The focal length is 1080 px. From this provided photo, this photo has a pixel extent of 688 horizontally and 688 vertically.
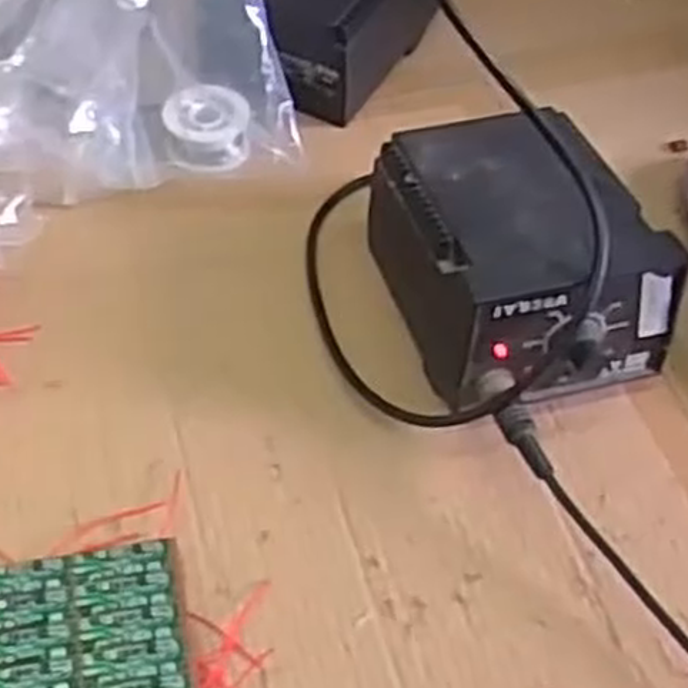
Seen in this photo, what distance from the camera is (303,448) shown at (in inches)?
21.28

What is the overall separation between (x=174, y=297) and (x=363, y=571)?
0.194m

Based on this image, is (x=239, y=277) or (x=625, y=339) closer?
(x=625, y=339)

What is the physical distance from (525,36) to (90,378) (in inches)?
16.63

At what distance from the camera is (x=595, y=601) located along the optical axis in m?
0.501

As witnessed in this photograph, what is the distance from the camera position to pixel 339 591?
49.7cm

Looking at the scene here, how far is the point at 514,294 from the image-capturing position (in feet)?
1.624

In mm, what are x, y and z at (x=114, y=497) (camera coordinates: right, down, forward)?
(-111, 74, 520)

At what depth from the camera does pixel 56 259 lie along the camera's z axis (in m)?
0.616

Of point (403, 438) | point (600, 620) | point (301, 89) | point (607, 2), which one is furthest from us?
point (607, 2)

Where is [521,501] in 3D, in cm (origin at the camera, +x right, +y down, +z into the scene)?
(8.6, 7.6, 53.4)

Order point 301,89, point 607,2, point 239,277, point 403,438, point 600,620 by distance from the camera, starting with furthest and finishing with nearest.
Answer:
1. point 607,2
2. point 301,89
3. point 239,277
4. point 403,438
5. point 600,620

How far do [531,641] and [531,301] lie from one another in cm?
15.1

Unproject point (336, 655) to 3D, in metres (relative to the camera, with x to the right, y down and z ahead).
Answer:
(-0.004, 0.135, 0.477)

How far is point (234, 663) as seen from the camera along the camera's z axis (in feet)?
1.542

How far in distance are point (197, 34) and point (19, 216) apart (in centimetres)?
14.6

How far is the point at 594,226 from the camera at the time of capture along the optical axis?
506 millimetres

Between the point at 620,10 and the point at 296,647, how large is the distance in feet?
1.786

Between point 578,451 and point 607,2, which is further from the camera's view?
point 607,2

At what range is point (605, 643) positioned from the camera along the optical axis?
19.32 inches

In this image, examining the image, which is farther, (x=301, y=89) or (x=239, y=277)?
(x=301, y=89)

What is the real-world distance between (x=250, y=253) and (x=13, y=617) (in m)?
0.251

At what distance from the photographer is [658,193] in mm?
669
